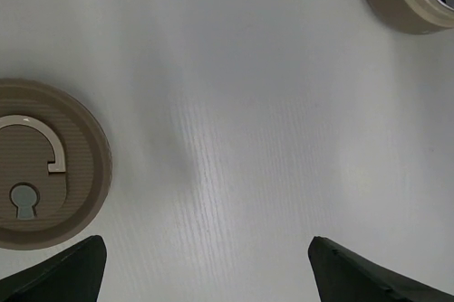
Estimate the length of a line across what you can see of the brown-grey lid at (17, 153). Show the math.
Real size ≈ 11.3 cm
Edge pixels: (17, 80), (17, 249)
Size in the image = 249 - 80 = 169 px
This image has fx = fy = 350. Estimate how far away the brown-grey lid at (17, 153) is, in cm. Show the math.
Distance from the camera = focal length · real size / size in the image = 350 · 11.3 / 169 = 23.4 cm
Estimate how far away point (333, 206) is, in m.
0.315
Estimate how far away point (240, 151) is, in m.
0.283
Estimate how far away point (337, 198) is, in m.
0.314
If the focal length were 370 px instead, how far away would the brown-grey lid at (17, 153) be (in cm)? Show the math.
Distance from the camera = focal length · real size / size in the image = 370 · 11.3 / 169 = 24.7 cm
